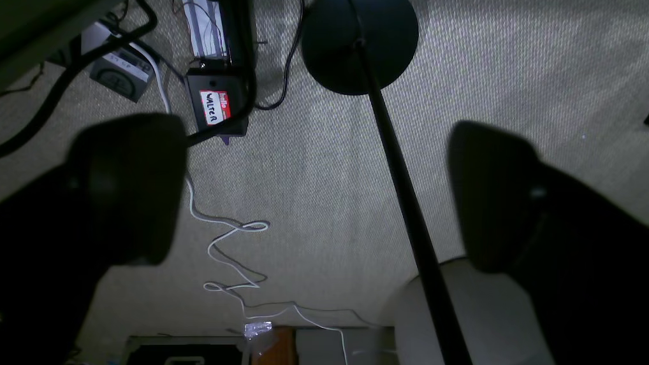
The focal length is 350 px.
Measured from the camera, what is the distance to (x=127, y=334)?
144.7 cm

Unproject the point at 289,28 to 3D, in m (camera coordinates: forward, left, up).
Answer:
(0.623, 0.065, 0.279)

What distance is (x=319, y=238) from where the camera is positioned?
1.05 meters

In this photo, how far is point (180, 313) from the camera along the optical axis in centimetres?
133.7

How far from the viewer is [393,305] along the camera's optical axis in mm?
1367

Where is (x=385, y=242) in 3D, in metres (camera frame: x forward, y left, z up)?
(1.079, -0.184, -0.182)

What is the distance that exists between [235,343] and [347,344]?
1.610 ft

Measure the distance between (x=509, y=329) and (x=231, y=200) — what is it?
801 millimetres

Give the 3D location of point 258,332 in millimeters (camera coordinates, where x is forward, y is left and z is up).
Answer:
(1479, 280, -632)

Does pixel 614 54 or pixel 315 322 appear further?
pixel 315 322

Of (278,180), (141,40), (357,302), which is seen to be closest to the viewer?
(141,40)

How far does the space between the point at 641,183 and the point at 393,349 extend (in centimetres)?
102.9

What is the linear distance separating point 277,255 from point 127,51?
2.297 ft

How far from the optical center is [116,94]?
698 millimetres

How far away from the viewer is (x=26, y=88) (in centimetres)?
67.5

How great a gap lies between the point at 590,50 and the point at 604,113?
0.18 meters

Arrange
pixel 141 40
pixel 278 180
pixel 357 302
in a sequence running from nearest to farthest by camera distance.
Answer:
pixel 141 40, pixel 278 180, pixel 357 302

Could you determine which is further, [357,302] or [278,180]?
[357,302]

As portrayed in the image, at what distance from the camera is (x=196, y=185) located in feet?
2.87

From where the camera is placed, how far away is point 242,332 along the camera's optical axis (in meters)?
1.48

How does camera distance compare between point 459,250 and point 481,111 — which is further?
point 459,250

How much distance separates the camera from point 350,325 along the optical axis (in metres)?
1.46

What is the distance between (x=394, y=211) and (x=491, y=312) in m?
0.38
